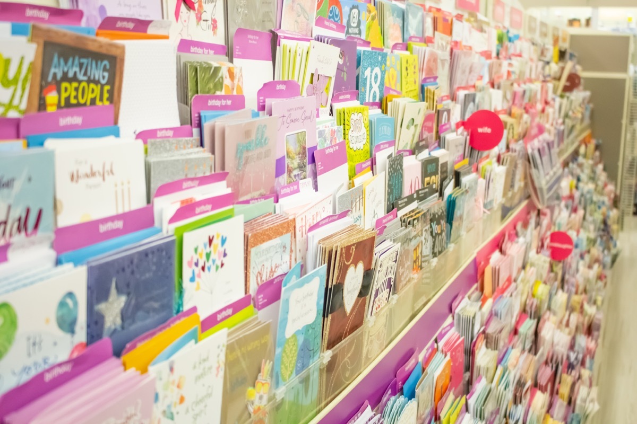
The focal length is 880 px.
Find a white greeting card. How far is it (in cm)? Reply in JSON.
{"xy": [96, 178], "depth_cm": 115.9}
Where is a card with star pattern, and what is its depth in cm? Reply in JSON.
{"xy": [130, 292], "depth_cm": 118.3}
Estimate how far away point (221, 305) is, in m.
1.352
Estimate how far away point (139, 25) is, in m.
1.248
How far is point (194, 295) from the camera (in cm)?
129.8
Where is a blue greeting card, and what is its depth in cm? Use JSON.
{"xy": [299, 324], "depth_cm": 152.0}
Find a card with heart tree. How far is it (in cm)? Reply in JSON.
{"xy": [213, 265], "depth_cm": 132.3}
